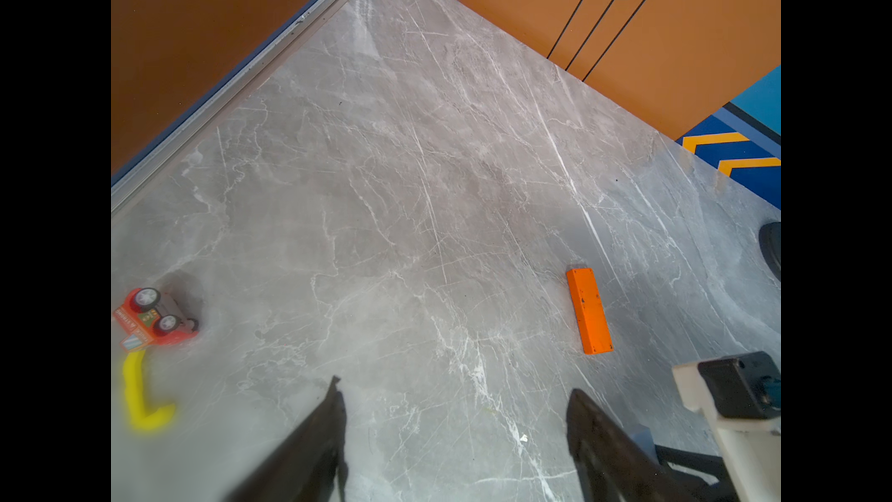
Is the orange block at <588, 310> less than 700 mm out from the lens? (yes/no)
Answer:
Yes.
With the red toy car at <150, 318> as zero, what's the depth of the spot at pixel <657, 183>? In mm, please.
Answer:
Roughly 223 mm.
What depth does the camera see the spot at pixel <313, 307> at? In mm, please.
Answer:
Roughly 261 mm.
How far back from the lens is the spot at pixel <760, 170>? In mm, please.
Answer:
Roughly 470 mm.
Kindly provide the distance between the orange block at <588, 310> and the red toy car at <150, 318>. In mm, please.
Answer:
Roughly 383 mm.
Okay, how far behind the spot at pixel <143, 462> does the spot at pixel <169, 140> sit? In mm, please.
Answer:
Roughly 70 mm.
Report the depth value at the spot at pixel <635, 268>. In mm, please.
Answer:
Roughly 365 mm.
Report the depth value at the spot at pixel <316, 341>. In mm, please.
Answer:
Roughly 253 mm.
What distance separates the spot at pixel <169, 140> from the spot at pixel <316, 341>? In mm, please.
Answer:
Roughly 228 mm.
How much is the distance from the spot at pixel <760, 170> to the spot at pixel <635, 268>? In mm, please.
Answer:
Roughly 359 mm.
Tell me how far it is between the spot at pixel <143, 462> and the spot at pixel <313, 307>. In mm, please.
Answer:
Roughly 138 mm.
